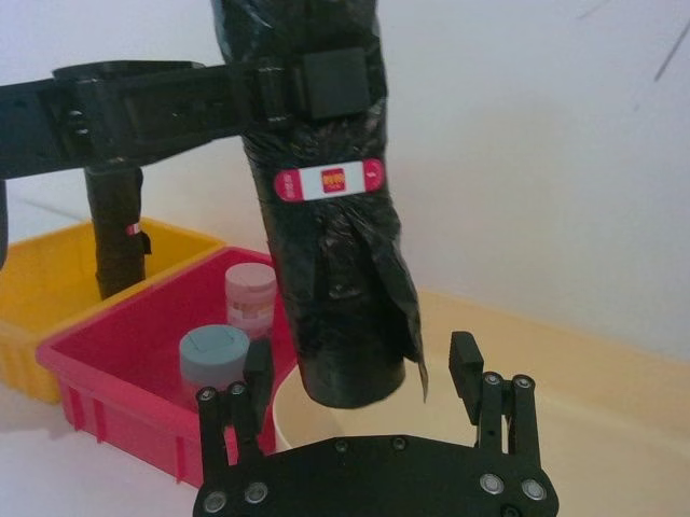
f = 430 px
Would you say the point at (257,178) sits under 0.08 metres away from the camera? (yes/no)
No.
I need to know which is nearer the camera, the garbage bag at (325,215) or the point at (197,306).
garbage bag at (325,215)
Which is closer to the camera if you compare the point at (354,281) and the point at (402,393)?
point at (354,281)
What's the as-the-crow-flies distance from the garbage bag at (325,215) to the point at (353,492), in meters? Number only.
0.081
How far from the camera would you say the point at (447,256) is, in meters? Number only.
0.471
how far the point at (354,281) from the point at (197,306)
Use meters. Number only.
0.336
